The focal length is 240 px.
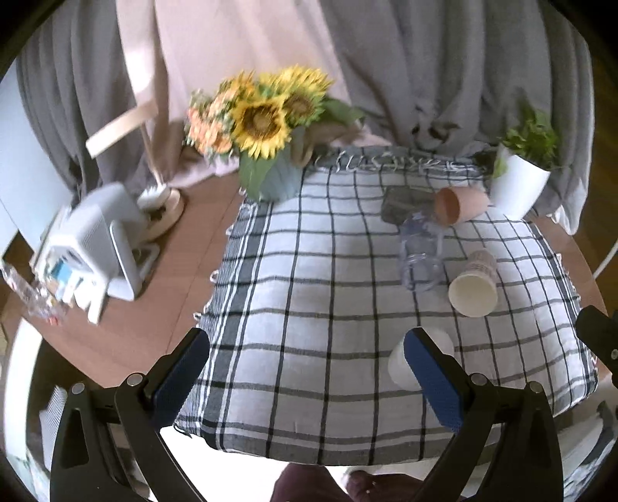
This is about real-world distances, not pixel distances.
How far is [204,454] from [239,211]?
1.467ft

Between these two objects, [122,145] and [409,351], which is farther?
[122,145]

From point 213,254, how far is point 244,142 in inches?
8.30

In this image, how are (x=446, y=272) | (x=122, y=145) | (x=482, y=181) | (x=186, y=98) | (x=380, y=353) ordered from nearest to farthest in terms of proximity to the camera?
(x=380, y=353) < (x=446, y=272) < (x=186, y=98) < (x=482, y=181) < (x=122, y=145)

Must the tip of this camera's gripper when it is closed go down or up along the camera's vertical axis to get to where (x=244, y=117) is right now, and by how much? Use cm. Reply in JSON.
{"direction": "up", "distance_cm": 24.3}

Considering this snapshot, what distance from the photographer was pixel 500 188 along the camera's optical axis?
15.16 inches

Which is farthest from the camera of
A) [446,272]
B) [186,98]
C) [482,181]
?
[482,181]

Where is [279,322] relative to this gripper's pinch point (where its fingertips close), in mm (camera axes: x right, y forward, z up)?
(-36, 184, -46)

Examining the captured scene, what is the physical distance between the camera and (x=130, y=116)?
28.5 centimetres

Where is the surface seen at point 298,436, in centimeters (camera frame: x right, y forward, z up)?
(-0.9, 21.6, -19.7)

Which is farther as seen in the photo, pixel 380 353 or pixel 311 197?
pixel 311 197

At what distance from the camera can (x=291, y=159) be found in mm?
414

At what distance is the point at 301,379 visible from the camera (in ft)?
0.86

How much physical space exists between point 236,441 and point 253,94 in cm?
45.8

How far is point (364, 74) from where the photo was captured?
0.41m

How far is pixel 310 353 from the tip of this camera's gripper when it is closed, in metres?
0.17

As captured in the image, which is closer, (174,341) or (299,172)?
(174,341)

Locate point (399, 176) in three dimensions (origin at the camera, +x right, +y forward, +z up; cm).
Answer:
(22.2, 50.8, 20.5)

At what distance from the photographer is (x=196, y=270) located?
1.303 ft

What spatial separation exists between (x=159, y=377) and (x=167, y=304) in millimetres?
347

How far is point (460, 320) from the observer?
0.914 ft

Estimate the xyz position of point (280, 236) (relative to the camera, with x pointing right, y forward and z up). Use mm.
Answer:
(-45, 421, 47)

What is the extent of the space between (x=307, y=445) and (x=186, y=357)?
0.22 meters

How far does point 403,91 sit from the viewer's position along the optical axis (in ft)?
1.26

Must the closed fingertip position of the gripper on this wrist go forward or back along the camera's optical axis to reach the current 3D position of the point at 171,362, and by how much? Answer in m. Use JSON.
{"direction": "back", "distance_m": 0.057}

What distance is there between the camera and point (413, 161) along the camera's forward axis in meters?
0.51

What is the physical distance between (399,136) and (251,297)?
20.12 inches
